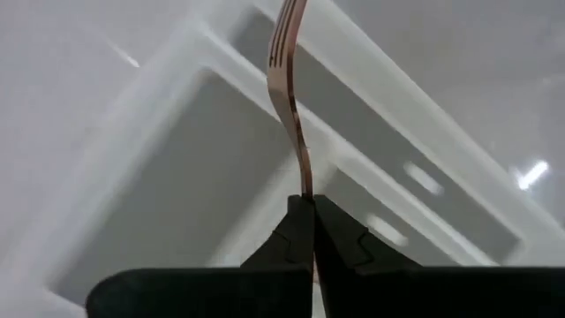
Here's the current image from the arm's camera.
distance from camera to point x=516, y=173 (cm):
29.4
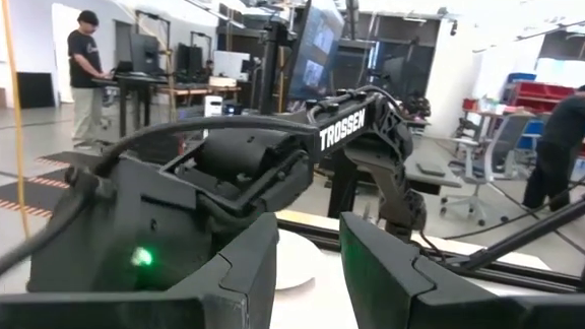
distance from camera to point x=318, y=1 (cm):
118.3
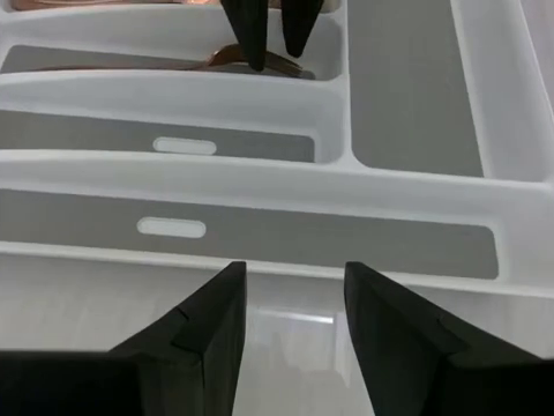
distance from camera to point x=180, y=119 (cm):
25.7
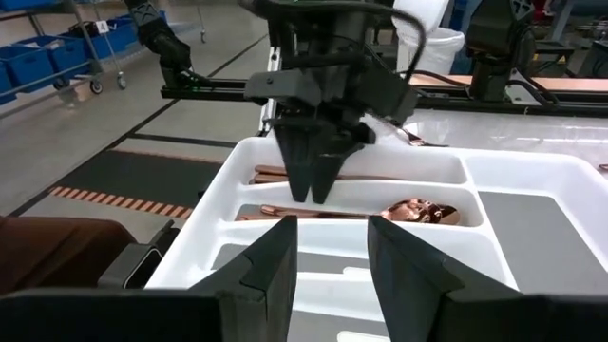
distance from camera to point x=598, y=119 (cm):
48.3
